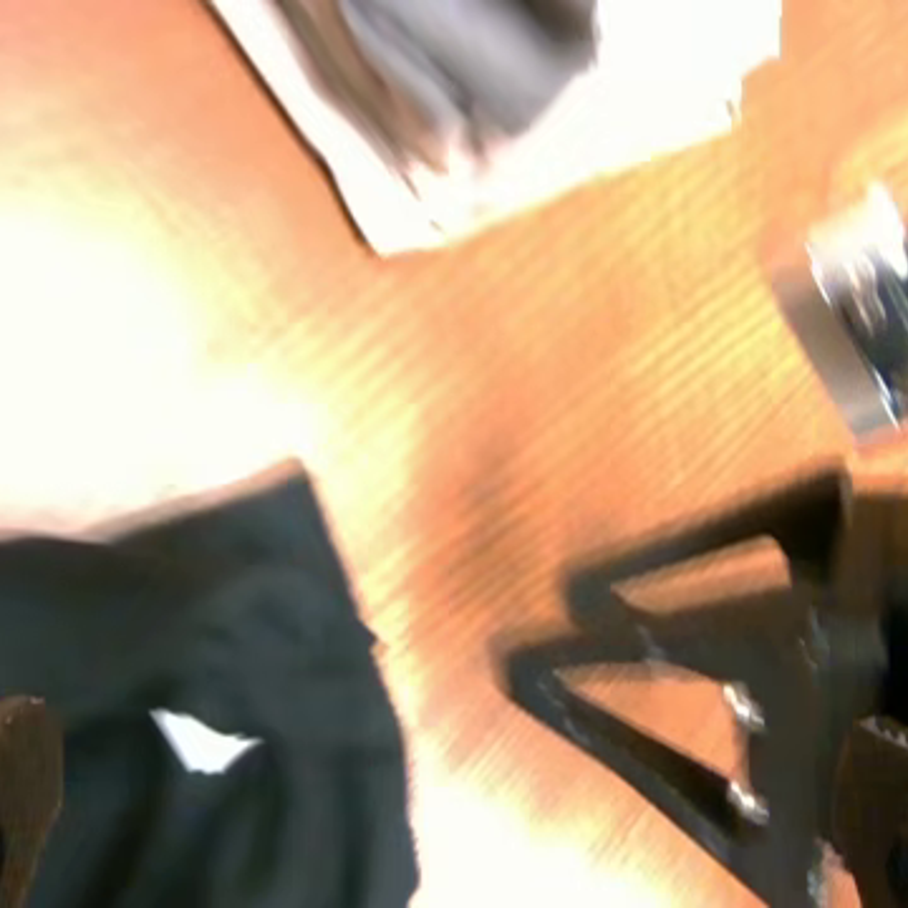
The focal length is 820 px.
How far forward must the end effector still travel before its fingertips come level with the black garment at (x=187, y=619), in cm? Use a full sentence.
The fingertips would come level with the black garment after a forward move of 16.8 centimetres.
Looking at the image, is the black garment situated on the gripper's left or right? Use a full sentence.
To reach the black garment, the hand has to go left.
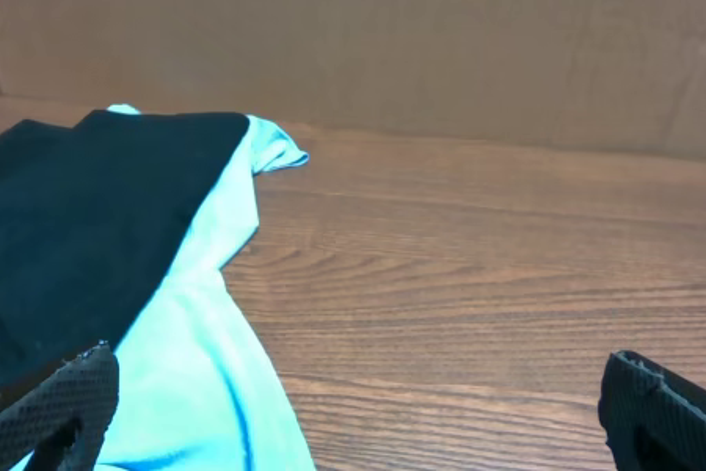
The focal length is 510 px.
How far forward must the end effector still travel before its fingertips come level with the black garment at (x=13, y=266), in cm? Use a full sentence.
The fingertips would come level with the black garment at (x=13, y=266) after a forward move of 19.5 centimetres.
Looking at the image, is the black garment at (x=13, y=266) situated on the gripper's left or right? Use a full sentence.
To reach the black garment at (x=13, y=266), the hand has to go left.
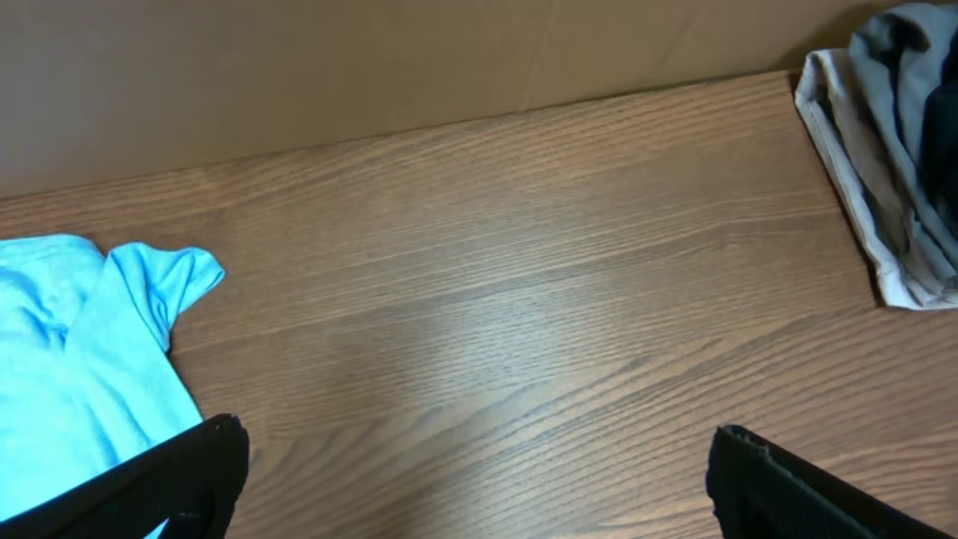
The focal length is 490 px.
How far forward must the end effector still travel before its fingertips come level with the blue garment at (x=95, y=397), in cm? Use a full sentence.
The fingertips would come level with the blue garment after a forward move of 21.2 centimetres.
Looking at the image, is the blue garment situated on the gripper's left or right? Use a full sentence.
To reach the blue garment, the hand has to go left.
